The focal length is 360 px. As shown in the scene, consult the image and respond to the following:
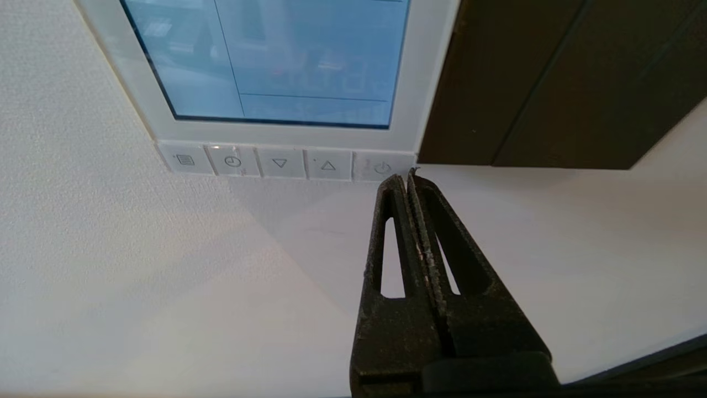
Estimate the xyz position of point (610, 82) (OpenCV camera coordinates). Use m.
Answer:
(0.073, -0.035, 0.100)

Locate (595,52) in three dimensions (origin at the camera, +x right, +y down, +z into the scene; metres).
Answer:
(0.063, -0.040, 0.092)

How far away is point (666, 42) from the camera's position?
0.090 metres

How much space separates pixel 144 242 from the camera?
0.634ft

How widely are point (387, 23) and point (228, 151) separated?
6.5 cm

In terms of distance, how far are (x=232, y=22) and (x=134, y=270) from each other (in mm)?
189

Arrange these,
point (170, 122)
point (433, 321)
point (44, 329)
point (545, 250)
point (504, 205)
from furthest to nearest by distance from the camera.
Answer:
point (44, 329) > point (545, 250) > point (504, 205) > point (170, 122) > point (433, 321)

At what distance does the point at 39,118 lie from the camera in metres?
0.126

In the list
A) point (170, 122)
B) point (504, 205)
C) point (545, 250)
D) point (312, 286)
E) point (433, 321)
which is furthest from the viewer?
point (312, 286)

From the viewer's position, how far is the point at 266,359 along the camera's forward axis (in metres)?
0.345

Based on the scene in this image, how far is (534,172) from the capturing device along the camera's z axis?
0.485 ft

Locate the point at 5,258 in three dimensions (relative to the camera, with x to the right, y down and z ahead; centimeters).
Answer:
(-20.0, 3.1, 20.1)

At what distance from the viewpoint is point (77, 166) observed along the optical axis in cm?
14.6

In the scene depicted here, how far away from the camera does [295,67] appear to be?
0.302 feet

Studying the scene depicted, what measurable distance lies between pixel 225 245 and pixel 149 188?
0.053m

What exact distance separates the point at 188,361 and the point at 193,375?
4.0 cm

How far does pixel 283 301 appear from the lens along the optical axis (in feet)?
0.819

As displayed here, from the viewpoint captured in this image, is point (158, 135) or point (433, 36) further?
point (158, 135)

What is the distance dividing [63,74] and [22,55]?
10 millimetres

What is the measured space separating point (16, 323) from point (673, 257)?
451 mm

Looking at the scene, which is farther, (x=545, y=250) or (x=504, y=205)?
(x=545, y=250)

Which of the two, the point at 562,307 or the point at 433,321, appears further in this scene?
the point at 562,307

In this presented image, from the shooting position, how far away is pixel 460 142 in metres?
0.120
